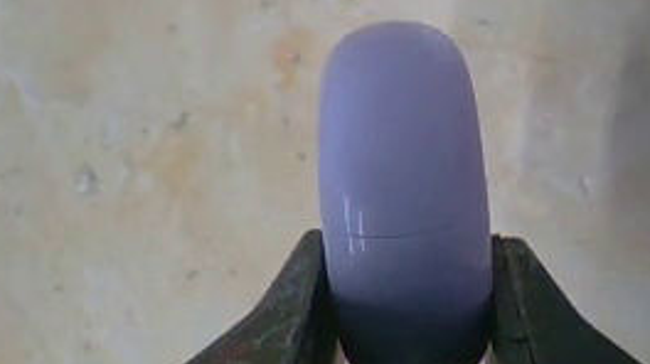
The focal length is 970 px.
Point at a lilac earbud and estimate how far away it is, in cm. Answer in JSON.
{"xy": [405, 212], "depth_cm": 10.7}
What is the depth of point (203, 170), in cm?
23.4
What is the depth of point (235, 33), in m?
0.226
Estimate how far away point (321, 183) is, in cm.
11.3
